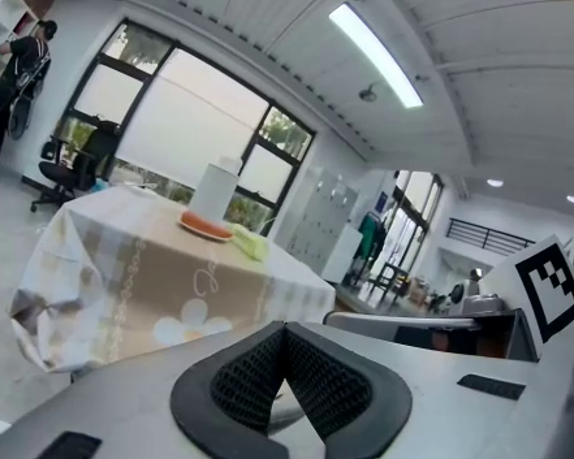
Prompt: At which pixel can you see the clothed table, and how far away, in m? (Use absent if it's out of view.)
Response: (x=159, y=272), 0.35 meters

